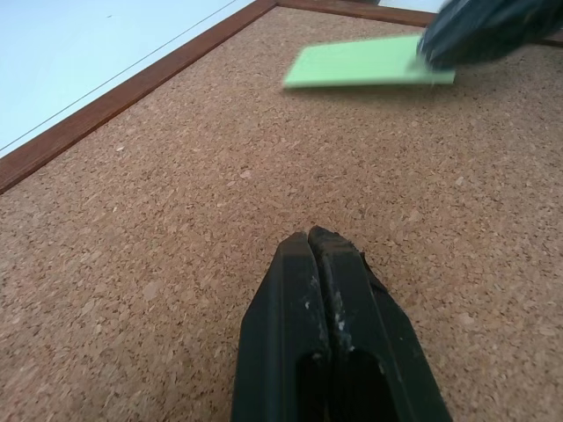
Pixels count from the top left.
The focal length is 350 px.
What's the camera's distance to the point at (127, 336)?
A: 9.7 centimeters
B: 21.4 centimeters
A
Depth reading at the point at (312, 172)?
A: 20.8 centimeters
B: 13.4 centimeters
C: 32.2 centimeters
B
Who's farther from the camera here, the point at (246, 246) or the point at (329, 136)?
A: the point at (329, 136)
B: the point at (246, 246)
A
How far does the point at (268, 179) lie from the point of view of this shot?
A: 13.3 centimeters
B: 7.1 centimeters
A
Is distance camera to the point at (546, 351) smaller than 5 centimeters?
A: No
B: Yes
A
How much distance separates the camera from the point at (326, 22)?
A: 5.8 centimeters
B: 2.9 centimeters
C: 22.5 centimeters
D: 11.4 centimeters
C
